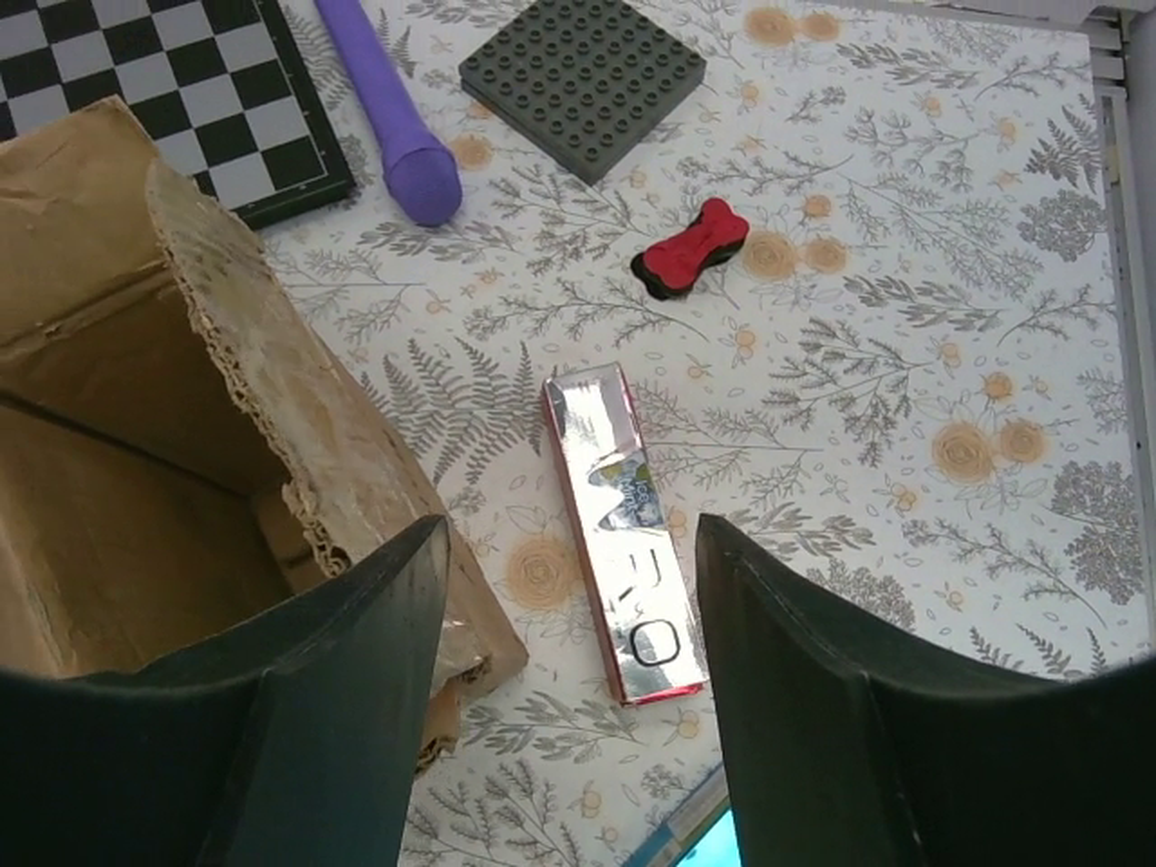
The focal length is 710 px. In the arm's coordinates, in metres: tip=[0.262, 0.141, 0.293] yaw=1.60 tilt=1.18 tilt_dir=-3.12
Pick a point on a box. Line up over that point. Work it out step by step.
Box: at (199, 468)
Where the gripper would land: (571, 619)
Error right in the picture ≈ -0.188 m
Error up in the picture ≈ 0.069 m
Picture right, in the arm's axes = (cos(yaw), sin(yaw)) = (cos(1.60), sin(1.60)) = (-0.029, 1.000)
Picture up, in the arm's axes = (-sin(yaw), cos(yaw)) = (-1.000, -0.029)
Move = error right * picture right + error up * picture up = -0.188 * (-0.029, 1.000) + 0.069 * (-1.000, -0.029) = (-0.064, -0.190) m
New position = tip + move = (0.262, 0.141) + (-0.064, -0.190) = (0.198, -0.049) m
Length of the move = sqrt((-0.064)^2 + (-0.190)^2) = 0.200 m
Already lined up (within 0.02 m)? 0.200 >= 0.02, so no
